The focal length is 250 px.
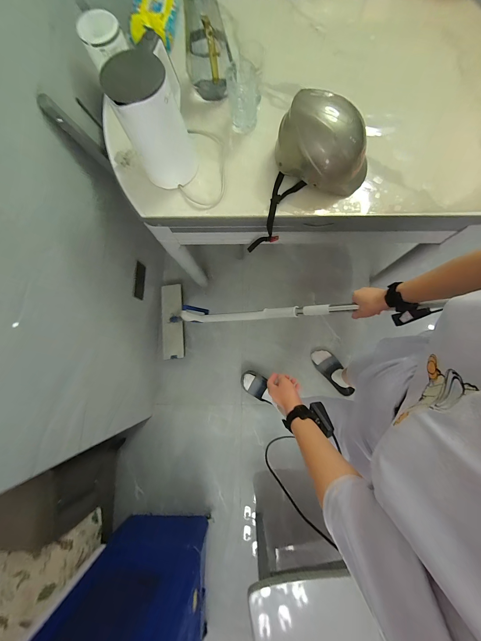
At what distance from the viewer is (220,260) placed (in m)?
1.44

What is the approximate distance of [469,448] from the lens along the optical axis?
0.638 feet

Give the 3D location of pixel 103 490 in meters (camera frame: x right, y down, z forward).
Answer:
(-0.622, 0.780, 1.203)

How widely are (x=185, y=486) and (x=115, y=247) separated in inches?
49.41

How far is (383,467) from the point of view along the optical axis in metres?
0.26

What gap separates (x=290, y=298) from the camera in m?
1.48

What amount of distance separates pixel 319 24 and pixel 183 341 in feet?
4.62

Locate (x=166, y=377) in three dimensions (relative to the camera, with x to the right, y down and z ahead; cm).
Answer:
(-39.3, 30.5, 137.7)

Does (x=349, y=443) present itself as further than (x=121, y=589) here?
No

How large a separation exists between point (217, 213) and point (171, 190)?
15.2 cm

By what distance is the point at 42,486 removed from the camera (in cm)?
100.7

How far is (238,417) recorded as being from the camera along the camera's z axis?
4.404ft

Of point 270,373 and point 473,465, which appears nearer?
point 473,465

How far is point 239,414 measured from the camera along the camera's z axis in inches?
52.96

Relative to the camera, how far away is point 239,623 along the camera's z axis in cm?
139.8

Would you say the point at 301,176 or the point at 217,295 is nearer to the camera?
the point at 301,176

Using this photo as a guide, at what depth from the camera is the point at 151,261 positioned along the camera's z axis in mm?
1338

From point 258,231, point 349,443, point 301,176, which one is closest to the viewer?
point 349,443

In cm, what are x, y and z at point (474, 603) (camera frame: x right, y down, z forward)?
(13.7, 16.5, 14.0)

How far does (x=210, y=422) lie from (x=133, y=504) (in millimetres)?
505

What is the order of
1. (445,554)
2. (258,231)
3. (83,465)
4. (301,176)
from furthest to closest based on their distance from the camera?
(83,465)
(258,231)
(301,176)
(445,554)

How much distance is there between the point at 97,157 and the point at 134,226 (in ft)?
1.18

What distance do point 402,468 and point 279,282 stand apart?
1278mm
